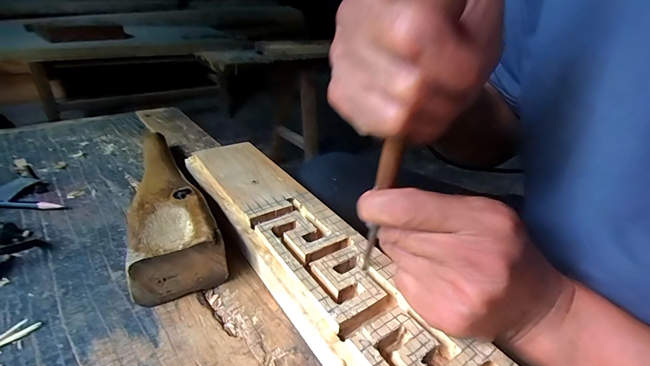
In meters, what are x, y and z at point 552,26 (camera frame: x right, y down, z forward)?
(0.161, -0.111, 0.235)

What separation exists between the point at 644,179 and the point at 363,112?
15.3 centimetres

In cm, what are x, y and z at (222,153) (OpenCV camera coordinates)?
(-12.2, -3.5, 39.5)

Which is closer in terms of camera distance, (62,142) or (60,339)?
(60,339)

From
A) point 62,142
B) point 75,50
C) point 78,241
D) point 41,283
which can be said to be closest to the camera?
point 41,283

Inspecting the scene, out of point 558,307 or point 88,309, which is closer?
point 558,307

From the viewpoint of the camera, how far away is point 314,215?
0.986 ft

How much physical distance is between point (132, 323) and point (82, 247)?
10.8cm

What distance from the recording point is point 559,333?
202mm

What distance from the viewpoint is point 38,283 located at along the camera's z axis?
25.4 centimetres

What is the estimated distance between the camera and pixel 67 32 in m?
1.63

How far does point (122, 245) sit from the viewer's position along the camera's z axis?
0.30m

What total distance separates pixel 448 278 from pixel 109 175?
39.5 cm

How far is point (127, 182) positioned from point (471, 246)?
0.37 metres

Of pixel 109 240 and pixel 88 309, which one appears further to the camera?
pixel 109 240

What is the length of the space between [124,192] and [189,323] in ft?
0.68

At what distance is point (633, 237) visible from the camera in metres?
0.19

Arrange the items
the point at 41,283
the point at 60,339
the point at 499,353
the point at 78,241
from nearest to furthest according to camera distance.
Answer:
the point at 499,353
the point at 60,339
the point at 41,283
the point at 78,241

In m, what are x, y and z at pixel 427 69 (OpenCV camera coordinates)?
(0.043, -0.048, 0.141)

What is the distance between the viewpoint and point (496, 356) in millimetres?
192

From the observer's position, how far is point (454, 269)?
0.18 metres

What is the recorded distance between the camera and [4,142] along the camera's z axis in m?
0.45

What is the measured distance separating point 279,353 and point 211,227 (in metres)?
0.10
